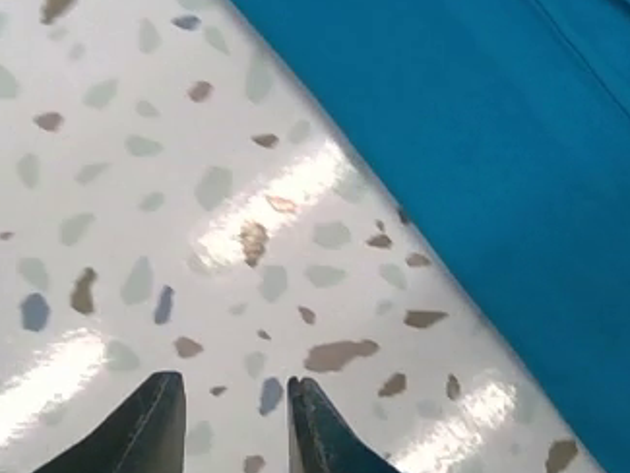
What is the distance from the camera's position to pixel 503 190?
1.085ft

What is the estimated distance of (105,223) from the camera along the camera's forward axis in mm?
316

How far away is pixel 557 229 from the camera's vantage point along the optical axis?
33.1 cm

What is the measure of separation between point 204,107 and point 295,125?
0.040m

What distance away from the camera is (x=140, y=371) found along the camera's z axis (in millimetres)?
309

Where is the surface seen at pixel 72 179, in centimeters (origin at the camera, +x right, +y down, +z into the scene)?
(-10.3, -2.4, 31.7)

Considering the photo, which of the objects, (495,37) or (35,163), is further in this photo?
(495,37)

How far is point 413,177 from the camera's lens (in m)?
0.328

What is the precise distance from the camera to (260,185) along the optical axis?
0.324 metres

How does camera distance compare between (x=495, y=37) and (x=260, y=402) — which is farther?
(x=495, y=37)

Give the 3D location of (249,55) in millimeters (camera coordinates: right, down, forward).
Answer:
(-29, -79, 332)

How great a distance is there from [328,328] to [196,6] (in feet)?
0.498

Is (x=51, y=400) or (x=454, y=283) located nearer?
(x=51, y=400)

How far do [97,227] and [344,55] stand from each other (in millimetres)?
129

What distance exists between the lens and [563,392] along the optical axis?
0.321 metres

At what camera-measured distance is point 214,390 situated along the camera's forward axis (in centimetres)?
31.0

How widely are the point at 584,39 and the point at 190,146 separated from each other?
0.591 feet

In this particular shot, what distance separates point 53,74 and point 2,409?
0.144 m

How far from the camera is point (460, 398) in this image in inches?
12.54

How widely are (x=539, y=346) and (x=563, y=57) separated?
5.02 inches

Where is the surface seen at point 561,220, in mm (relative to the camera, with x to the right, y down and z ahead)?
(106, -7, 331)
